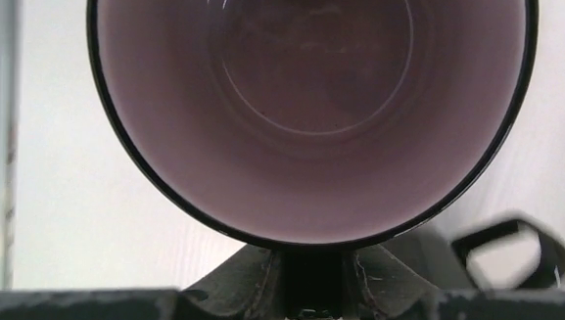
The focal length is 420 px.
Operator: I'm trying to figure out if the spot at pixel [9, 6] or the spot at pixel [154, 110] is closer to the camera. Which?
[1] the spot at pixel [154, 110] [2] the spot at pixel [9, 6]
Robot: [1] the spot at pixel [154, 110]
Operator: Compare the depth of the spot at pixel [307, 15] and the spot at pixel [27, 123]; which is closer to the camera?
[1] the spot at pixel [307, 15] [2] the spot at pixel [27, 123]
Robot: [1] the spot at pixel [307, 15]
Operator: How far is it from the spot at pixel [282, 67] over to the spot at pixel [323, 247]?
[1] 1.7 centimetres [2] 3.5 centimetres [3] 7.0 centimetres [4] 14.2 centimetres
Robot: [3] 7.0 centimetres
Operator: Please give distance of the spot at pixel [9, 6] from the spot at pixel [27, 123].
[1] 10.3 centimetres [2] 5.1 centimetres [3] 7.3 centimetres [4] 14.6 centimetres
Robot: [3] 7.3 centimetres
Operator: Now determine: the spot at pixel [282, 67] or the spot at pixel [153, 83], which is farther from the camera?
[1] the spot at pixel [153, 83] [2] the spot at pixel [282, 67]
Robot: [2] the spot at pixel [282, 67]
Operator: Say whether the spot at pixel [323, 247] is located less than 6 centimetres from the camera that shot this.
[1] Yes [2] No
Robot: [2] No
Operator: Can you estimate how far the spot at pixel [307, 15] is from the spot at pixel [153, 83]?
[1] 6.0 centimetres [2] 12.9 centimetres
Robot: [1] 6.0 centimetres
